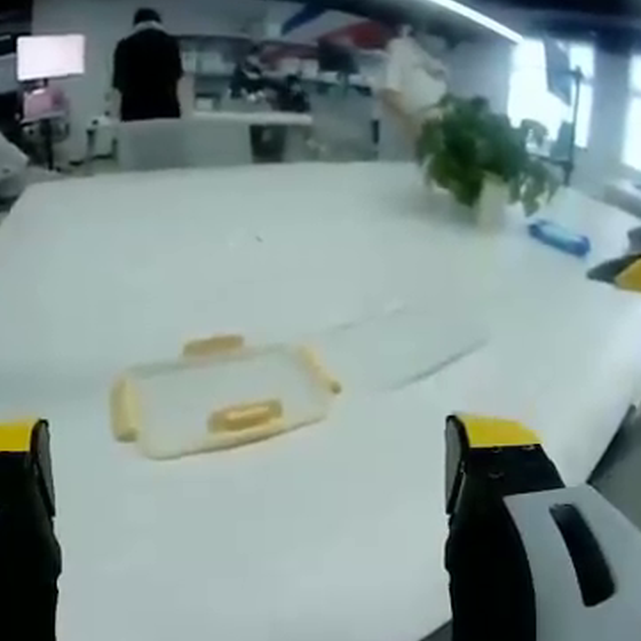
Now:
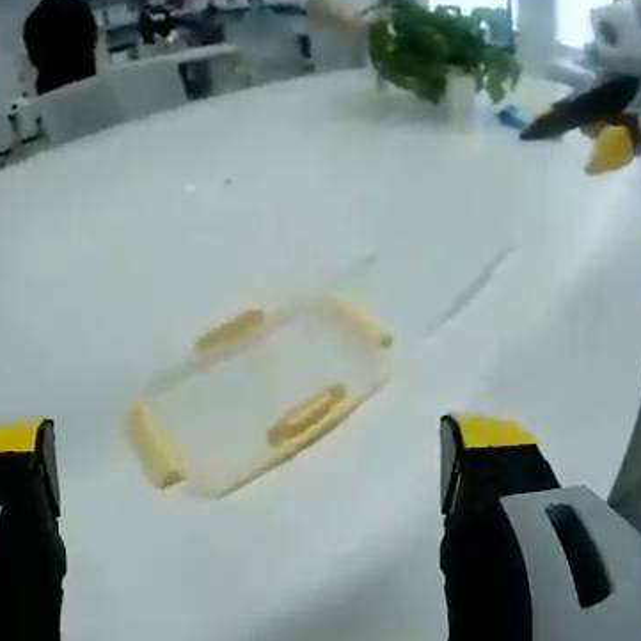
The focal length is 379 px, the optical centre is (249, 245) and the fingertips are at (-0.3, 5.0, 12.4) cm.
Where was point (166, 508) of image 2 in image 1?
[115, 456]
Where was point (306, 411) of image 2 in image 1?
[244, 412]
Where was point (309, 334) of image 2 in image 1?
[275, 368]
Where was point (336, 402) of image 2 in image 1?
[273, 416]
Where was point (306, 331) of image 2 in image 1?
[273, 364]
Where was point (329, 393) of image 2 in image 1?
[268, 405]
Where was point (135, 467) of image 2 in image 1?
[105, 421]
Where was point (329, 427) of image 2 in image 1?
[264, 435]
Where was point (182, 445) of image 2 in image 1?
[144, 415]
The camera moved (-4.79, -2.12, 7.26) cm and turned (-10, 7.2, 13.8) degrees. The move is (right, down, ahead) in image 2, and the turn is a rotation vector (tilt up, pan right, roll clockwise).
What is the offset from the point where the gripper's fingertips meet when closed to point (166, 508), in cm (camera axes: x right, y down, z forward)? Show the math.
Match in image 1: (115, 456)
Lens distortion: too large to triangulate
Depth ≈ 19.2 cm
Right of the camera ≈ -5.3 cm
Down from the camera ≈ 16.7 cm
From the fingertips = (right, down, depth) − fingertips = (-5.3, 16.7, 19.2) − (-0.3, 5.0, 12.4) = (-5.0, 11.7, 6.8) cm
Between the fingers? no
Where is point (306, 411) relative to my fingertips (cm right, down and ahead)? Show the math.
Match in image 1: (244, 412)
Lens distortion: large, but it has little effect on this depth
Without the rotation = (244, 412) rotated by (10, -7.2, -13.8) degrees = (228, 341)
Parallax in x = 228 − 306 = -78 px
Pixels from centre = 228 − 249 = -21 px
Depth = (focal length × move right − pixels from centre × move ahead) / parallax = (379 × (-4.79) − (-21) × 7.26) / (-78) = (-1815.41 − (-152.46)) / (-78) = -1662.95 / (-78) = 21.3 cm
Right of the camera ≈ 3.5 cm
Down from the camera ≈ 10.2 cm
From the fingertips = (right, down, depth) − fingertips = (3.5, 10.2, 21.3) − (-0.3, 5.0, 12.4) = (3.8, 5.2, 8.9) cm
Between the fingers? no
